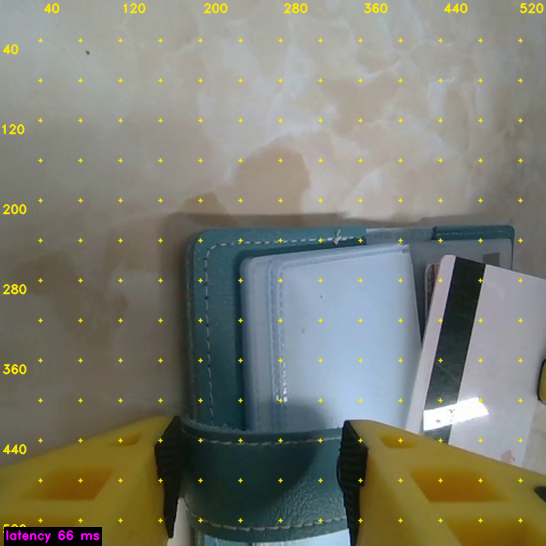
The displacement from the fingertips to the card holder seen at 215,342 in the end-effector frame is 1.0 centimetres to the left, 1.7 centimetres up and 1.1 centimetres forward.
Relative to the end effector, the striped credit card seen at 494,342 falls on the right.
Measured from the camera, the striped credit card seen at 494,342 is 14.4 centimetres away.
